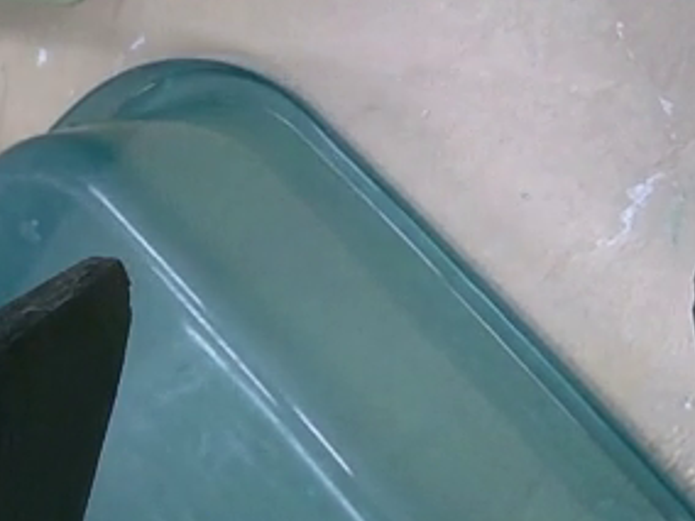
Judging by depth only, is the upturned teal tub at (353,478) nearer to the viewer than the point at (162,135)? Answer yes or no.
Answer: Yes
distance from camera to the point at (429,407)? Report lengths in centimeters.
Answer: Approx. 30.1 centimeters
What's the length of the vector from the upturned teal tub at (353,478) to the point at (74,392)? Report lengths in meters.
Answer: Approx. 0.140 meters
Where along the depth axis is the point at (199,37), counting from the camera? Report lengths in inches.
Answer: Approx. 14.3 inches
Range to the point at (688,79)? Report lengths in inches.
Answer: Approx. 10.7 inches
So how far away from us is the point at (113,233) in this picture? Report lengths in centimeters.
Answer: Approx. 28.5 centimeters
